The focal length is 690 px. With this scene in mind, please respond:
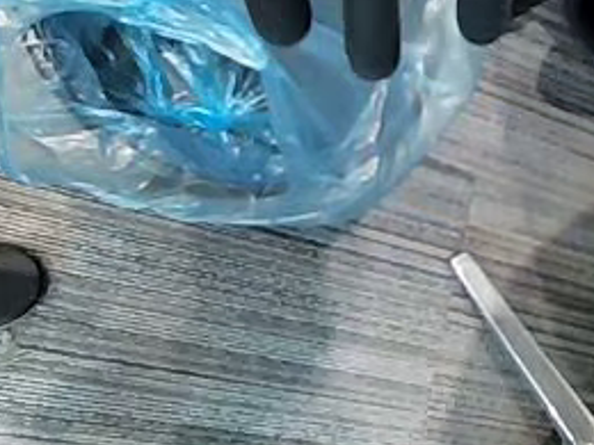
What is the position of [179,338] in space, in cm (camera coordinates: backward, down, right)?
(-59.5, 9.2, -8.8)

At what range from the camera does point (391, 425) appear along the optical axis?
24.85 inches

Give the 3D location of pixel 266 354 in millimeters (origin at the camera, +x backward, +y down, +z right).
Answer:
(-609, 110, -21)

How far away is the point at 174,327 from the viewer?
0.596 meters

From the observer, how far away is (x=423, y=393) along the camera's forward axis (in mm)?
639

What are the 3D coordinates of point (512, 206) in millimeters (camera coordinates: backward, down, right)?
(-665, -16, 216)

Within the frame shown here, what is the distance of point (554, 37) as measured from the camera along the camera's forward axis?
2.246 ft

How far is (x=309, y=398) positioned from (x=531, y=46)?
0.409 m

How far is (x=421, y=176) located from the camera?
645 mm

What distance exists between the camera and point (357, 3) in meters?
0.162

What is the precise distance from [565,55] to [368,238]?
294mm

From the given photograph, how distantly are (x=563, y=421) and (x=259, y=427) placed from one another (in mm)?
273

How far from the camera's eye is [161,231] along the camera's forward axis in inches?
23.44

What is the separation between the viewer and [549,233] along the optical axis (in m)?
0.673

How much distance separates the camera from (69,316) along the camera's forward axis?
0.581m
